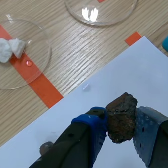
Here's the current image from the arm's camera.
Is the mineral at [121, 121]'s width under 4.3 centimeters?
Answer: yes
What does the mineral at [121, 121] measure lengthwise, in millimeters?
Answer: 36 millimeters
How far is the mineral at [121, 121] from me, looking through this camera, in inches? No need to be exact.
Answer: 5 inches
